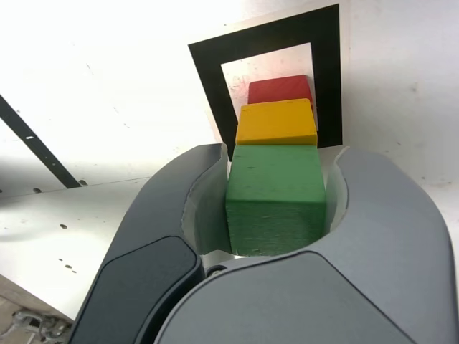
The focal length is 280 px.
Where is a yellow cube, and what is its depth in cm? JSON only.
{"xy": [284, 122], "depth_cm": 14.3}
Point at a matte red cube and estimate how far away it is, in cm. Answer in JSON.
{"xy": [289, 87], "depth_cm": 18.8}
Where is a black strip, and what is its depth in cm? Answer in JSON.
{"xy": [50, 159], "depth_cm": 27.9}
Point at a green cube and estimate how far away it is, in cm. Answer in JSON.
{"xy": [276, 204], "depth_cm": 10.5}
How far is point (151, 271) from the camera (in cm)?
6.7
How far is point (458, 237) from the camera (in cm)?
29.2
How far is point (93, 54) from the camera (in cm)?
20.0
